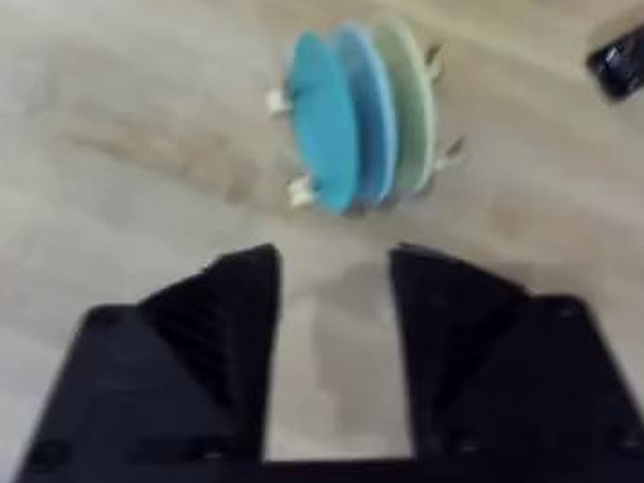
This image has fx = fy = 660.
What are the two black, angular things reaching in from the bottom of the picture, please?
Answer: The gripper's fingers
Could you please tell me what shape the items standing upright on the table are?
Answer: They are thin, round discs, which look oval from this angle.
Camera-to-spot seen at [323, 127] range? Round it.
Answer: About 40 cm.
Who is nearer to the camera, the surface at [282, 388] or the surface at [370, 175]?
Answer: The surface at [370, 175].
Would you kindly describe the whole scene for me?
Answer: A black two-fingered gripper reaches over a pale wooden surface with its jaws open. Ahead of it, three plate-like discs in teal, light blue and pale green stand side by side, held upright by something with small pale ends. A dark, shiny object is partly visible at the upper right edge.
